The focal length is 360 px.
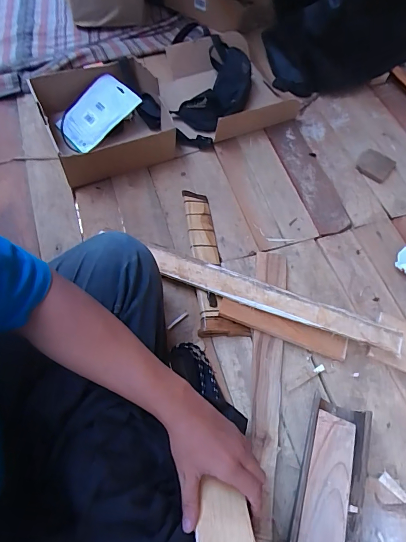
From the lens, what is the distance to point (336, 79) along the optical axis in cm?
108.9

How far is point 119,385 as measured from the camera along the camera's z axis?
411mm

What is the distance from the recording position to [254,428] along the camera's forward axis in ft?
1.916

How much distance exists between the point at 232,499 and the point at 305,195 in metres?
0.654

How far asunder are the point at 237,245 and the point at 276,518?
49.2cm

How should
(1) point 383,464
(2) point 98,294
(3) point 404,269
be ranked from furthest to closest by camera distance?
(3) point 404,269, (1) point 383,464, (2) point 98,294

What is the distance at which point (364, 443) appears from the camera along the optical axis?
1.833 feet

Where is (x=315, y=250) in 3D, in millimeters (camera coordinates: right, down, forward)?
(243, -44, 782)

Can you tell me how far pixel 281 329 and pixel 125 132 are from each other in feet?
2.124

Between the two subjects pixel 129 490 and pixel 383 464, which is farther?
pixel 383 464

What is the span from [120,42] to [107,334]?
1.084m

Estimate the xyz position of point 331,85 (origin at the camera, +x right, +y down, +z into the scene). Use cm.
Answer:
(39.2, -56.8, 111.4)

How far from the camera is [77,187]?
839 mm

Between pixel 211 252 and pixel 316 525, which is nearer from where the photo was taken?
pixel 316 525

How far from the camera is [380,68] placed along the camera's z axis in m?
1.034

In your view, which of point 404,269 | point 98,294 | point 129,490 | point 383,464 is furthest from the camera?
point 404,269

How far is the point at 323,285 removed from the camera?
745 millimetres

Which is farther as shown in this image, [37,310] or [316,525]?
[316,525]

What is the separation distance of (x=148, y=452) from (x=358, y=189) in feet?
2.443

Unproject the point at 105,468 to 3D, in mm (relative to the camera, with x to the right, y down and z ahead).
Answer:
(-106, 216, 389)

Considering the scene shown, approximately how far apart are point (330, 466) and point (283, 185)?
596mm

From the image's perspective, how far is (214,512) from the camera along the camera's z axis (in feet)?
1.283

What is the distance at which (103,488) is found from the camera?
37.9 cm
